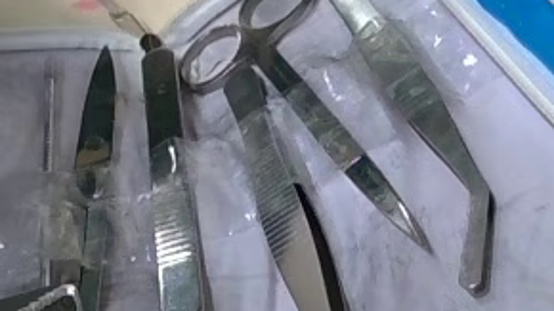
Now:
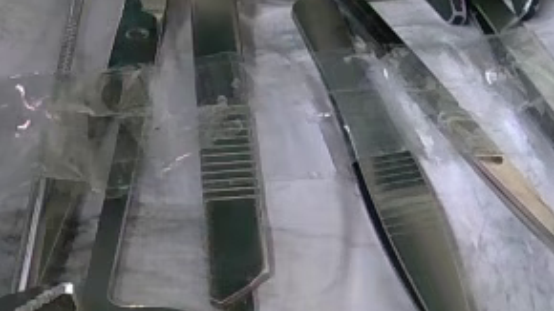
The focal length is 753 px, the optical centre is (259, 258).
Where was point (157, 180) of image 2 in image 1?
[128, 252]
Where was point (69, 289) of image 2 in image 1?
on the gripper
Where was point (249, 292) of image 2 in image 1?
out of view
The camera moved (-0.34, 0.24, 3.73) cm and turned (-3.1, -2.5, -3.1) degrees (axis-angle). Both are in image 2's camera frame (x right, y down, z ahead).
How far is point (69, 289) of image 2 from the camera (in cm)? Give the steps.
Match in image 1: it moves with the camera, so can't triangulate
Estimated depth: about 10.4 cm
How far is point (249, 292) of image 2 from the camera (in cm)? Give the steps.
Match in image 1: out of view, so can't triangulate
Estimated depth: about 10.8 cm
